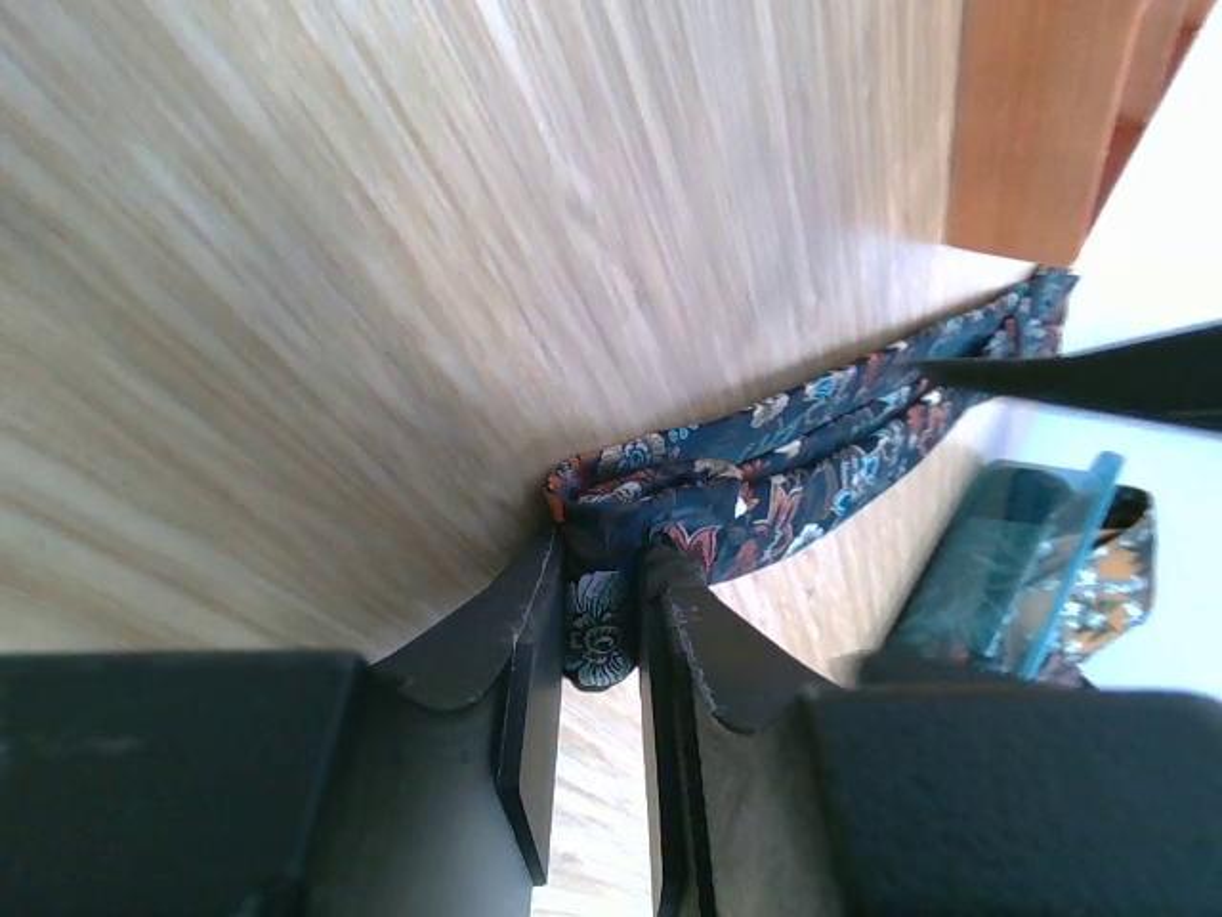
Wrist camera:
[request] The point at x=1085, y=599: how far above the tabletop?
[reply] Its height is 9.6 centimetres.
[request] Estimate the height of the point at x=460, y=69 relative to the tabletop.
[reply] Its height is 0.0 centimetres.
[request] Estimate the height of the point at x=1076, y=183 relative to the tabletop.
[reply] It's 4.2 centimetres up.
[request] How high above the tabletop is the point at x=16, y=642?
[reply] It's 0.0 centimetres up.
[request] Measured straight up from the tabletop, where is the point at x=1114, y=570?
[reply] It's 10.6 centimetres up.
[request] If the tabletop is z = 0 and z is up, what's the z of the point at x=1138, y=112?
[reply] It's 4.3 centimetres up.
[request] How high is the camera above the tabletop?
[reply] The camera is at 8.7 centimetres.
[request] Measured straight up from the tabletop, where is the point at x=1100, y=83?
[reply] Its height is 4.2 centimetres.
